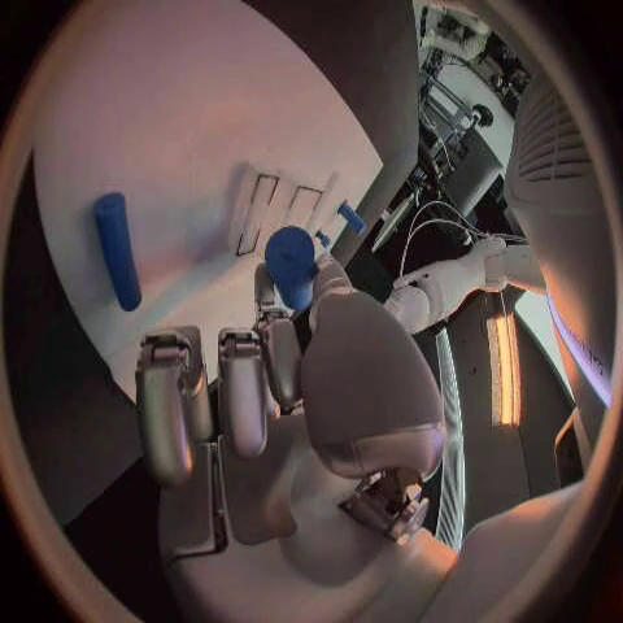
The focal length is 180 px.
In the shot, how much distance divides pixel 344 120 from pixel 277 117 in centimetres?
7.6

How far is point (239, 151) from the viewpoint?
7.8cm

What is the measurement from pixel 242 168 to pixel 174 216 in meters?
0.045

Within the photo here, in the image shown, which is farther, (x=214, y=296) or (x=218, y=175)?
(x=214, y=296)

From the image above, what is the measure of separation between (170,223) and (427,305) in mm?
413

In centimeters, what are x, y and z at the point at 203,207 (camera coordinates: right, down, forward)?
(-6.1, -4.9, 8.5)

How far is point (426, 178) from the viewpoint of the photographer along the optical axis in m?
0.535

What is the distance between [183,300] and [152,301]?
0.028 m

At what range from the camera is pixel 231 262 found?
14.1 cm

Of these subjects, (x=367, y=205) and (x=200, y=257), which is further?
(x=367, y=205)

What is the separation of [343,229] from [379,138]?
171 millimetres

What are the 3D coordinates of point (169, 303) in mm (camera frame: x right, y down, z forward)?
(-103, -5, 108)

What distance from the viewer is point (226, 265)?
13.8cm

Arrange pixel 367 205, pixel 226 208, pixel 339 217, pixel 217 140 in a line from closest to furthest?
pixel 217 140, pixel 226 208, pixel 339 217, pixel 367 205

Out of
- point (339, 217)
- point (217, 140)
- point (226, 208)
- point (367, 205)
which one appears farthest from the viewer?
point (367, 205)

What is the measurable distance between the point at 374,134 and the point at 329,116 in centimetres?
10.4

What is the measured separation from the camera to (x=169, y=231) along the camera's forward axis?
76 millimetres

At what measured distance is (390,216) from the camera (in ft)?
4.935

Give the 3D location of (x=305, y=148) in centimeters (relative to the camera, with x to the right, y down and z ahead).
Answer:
(-0.1, -10.0, 11.3)

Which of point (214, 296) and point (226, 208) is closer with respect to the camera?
point (226, 208)

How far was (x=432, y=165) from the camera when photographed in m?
0.464

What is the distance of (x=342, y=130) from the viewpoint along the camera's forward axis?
0.406ft

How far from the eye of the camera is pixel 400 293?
0.338 metres
